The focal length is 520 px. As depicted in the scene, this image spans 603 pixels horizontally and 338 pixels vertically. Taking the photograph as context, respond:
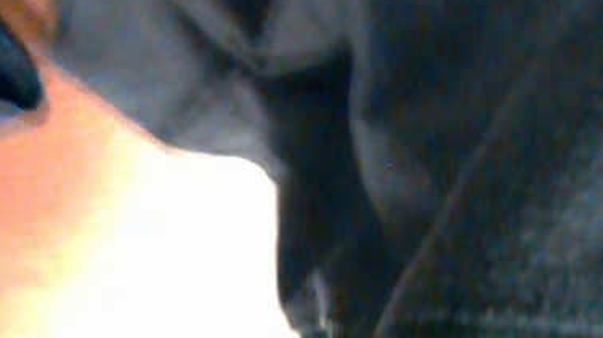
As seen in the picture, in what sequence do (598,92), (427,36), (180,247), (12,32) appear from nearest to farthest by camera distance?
(598,92), (427,36), (12,32), (180,247)

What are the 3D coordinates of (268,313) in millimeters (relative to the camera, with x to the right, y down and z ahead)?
(-18, 81, 292)

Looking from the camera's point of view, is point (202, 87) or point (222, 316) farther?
point (222, 316)

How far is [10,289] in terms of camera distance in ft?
1.277

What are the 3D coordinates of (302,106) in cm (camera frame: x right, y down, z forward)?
(0.1, -1.9, 16.5)

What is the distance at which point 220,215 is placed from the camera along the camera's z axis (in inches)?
9.65

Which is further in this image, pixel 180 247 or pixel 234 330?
pixel 234 330

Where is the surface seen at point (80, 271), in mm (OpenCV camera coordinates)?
(-133, 63, 332)

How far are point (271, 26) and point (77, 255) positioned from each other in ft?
0.724

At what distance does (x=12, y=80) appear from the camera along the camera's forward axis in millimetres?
208

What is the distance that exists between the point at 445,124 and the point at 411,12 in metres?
0.030

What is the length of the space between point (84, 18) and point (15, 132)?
0.089m

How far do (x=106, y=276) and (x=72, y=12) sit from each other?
18.1 centimetres

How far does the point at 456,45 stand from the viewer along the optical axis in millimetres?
129

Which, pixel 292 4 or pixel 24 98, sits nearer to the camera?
pixel 292 4

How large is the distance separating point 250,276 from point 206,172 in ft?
0.234

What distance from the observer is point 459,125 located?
12.6 centimetres

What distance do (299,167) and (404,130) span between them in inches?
1.60

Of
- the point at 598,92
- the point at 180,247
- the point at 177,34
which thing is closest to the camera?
the point at 598,92

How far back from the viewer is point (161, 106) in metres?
0.202

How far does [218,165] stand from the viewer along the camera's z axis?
0.726 feet

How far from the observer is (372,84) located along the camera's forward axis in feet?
0.456

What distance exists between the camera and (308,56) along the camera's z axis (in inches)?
6.17
